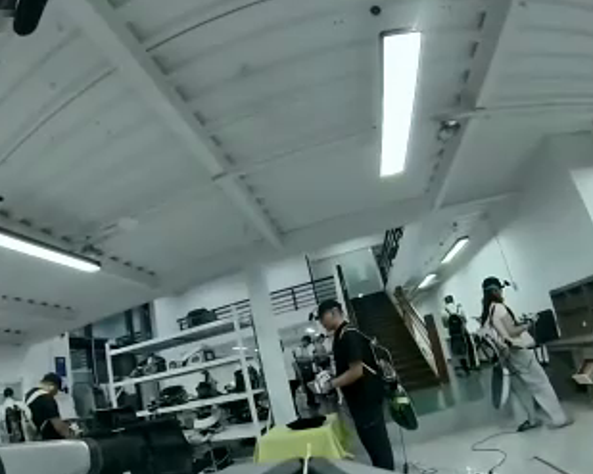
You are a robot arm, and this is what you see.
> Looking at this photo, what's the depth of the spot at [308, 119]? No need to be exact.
2.4 m.
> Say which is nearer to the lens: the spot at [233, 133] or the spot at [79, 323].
The spot at [233, 133].
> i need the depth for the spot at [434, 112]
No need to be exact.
2.5 m.
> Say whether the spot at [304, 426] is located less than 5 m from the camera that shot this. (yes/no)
Yes.
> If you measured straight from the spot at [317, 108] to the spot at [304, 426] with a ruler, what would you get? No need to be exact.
2.7 m.
